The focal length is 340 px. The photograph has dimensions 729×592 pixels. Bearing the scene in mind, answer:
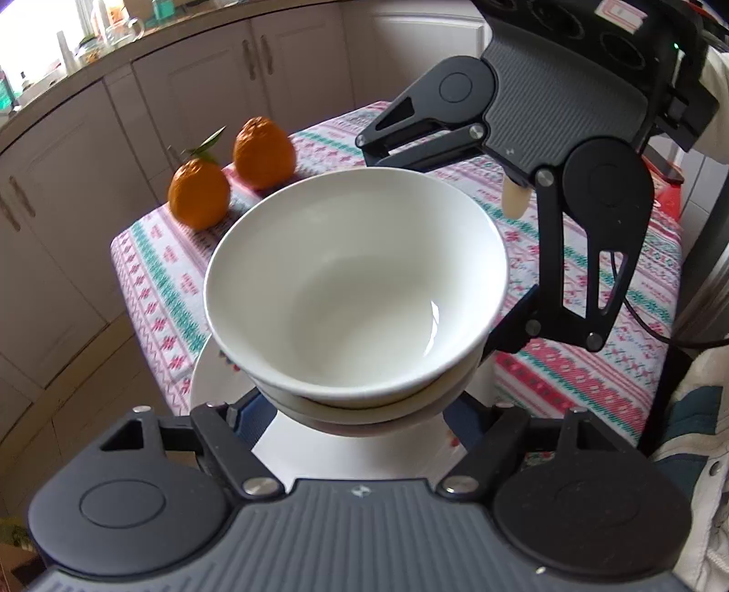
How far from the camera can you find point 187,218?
33.2cm

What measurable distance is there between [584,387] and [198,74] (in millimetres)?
1079

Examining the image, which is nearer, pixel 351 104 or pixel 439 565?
pixel 439 565

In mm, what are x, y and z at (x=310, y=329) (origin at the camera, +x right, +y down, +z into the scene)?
(-22, 10, 143)

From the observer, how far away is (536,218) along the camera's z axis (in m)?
0.320

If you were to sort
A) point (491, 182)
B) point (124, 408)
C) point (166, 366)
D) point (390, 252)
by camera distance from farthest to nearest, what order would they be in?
point (124, 408) → point (491, 182) → point (166, 366) → point (390, 252)

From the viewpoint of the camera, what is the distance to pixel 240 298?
122 mm

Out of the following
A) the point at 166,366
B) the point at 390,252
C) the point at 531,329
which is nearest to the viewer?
the point at 531,329

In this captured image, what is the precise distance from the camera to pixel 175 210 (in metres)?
0.323

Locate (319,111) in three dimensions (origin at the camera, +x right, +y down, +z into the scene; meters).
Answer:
(-0.154, -0.716, 1.093)

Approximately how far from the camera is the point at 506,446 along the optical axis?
2.91 inches

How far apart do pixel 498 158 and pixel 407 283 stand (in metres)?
0.069

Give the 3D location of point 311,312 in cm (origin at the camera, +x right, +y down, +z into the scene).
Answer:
(-2.2, 0.3, 14.6)

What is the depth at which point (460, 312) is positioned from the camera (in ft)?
0.411

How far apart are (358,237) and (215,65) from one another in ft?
3.201

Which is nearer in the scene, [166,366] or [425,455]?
[425,455]

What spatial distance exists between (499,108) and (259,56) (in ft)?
3.405

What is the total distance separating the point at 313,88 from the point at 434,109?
1.125m

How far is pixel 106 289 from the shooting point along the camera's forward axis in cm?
84.5

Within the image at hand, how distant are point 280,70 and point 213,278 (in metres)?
1.103

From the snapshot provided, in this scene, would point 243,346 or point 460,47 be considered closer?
point 243,346

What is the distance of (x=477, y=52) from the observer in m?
0.708

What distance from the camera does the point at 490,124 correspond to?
0.125m
